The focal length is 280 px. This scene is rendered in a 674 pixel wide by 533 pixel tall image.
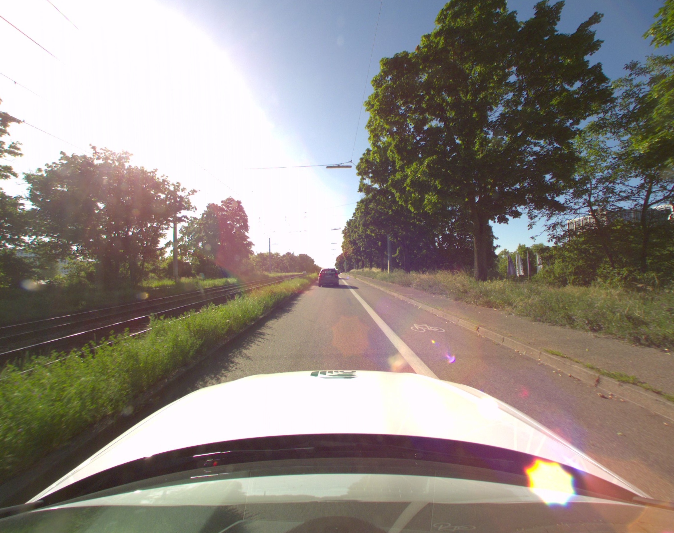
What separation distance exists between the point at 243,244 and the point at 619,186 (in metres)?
45.5

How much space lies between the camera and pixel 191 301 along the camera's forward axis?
13014mm

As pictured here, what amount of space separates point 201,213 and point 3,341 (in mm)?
41515

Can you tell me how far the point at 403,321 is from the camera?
7915 millimetres

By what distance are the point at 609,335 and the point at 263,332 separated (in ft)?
22.5

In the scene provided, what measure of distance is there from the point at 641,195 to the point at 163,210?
29.9m

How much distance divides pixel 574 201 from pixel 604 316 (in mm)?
10044

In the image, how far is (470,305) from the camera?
9663 millimetres

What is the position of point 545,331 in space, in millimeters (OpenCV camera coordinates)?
(4333, 1337, 5947)

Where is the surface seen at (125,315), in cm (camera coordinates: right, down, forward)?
(-762, 175, 976)

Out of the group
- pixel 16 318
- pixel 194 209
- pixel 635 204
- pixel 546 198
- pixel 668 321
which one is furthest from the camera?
pixel 194 209

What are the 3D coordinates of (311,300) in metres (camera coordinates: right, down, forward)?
(-1.23, 1.57, 12.96)

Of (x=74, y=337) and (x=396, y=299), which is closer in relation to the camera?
(x=74, y=337)

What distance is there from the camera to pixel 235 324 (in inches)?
245

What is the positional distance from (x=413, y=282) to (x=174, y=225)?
79.9ft

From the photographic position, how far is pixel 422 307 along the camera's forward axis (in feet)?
35.4

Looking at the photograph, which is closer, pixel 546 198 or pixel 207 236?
pixel 546 198

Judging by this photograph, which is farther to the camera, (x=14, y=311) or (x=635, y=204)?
(x=635, y=204)

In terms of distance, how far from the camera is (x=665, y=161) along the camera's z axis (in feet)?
19.4

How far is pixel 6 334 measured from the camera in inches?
286

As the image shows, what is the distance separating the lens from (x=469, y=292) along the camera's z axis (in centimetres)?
1059

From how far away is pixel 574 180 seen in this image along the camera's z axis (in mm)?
11815

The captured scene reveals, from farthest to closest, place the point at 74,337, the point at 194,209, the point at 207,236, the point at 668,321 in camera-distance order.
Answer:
the point at 207,236 → the point at 194,209 → the point at 74,337 → the point at 668,321
